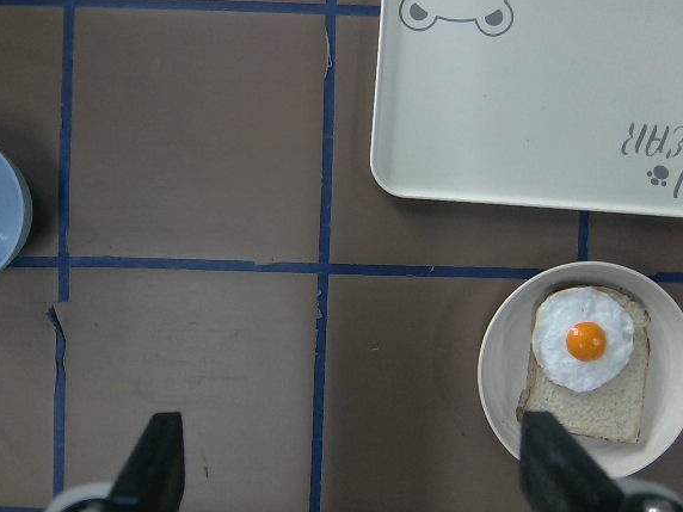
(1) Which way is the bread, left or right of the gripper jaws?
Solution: right
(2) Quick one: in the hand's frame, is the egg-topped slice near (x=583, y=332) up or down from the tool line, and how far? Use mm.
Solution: down 68 mm
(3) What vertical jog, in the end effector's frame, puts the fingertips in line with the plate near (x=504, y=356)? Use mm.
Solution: down 97 mm
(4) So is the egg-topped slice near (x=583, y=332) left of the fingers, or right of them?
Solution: right
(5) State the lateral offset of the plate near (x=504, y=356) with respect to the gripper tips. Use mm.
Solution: right 171 mm
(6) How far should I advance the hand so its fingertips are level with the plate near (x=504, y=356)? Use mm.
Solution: 337 mm
